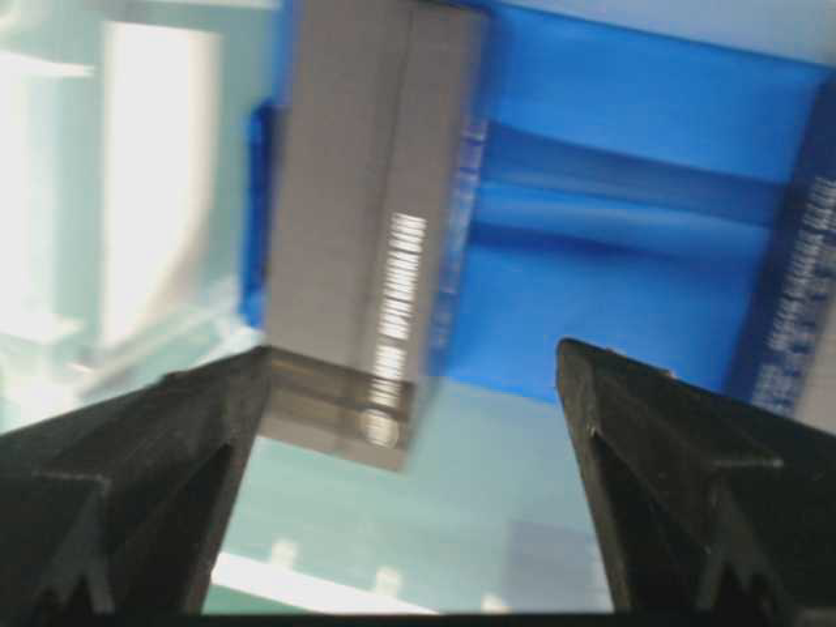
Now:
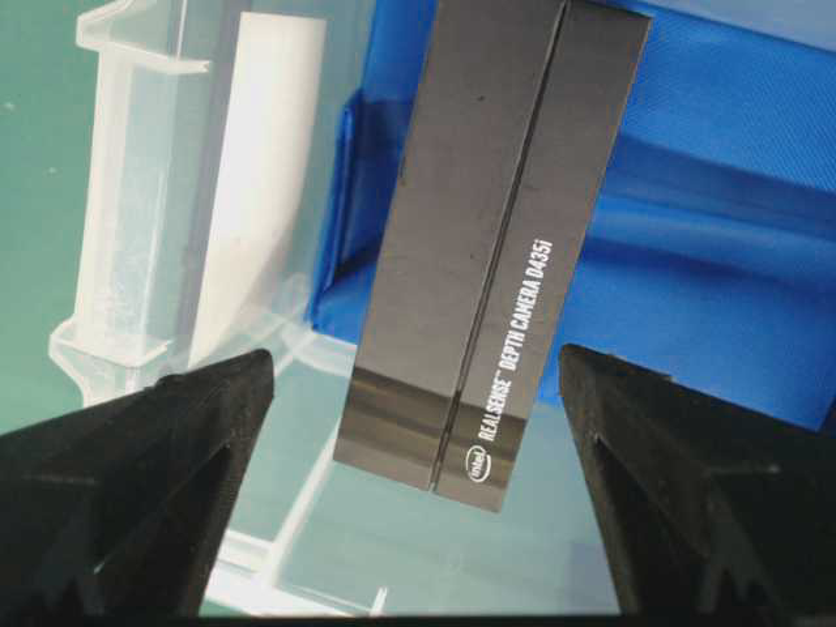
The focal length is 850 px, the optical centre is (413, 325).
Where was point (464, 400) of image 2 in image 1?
[358, 368]
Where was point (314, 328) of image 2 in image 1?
[248, 324]
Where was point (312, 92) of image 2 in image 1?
[214, 100]
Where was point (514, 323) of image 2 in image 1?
[394, 294]
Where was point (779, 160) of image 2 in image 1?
[653, 142]
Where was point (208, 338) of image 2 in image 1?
[122, 324]
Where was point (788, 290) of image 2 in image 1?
[674, 263]
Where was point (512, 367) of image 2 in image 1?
[401, 336]
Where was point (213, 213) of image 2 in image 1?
[116, 207]
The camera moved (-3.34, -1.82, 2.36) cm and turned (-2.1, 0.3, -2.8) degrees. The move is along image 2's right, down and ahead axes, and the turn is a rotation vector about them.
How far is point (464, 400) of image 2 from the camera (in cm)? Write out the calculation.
Match in image 1: (358, 368)
Lens distortion: small
Without the rotation = (358, 368) rotated by (2.1, -0.3, 2.8) degrees = (352, 334)
Parallax in x = 352 - 464 = -112 px
Pixels from centre = 352 - 413 = -61 px
Depth = (focal length × move right - pixels from centre × move ahead) / parallax = (850 × (-3.34) - (-61) × 2.36) / (-112) = (-2839 - (-143.96)) / (-112) = -2695.04 / (-112) = 24.1 cm
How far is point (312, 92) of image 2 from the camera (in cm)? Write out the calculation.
Match in image 1: (214, 100)
Lens distortion: small
Without the rotation = (214, 100) rotated by (2.1, -0.3, 2.8) degrees = (219, 56)
Parallax in x = 219 - 312 = -93 px
Pixels from centre = 219 - 413 = -194 px
Depth = (focal length × move right - pixels from centre × move ahead) / parallax = (850 × (-3.34) - (-194) × 2.36) / (-93) = (-2839 - (-457.84)) / (-93) = -2381.16 / (-93) = 25.6 cm
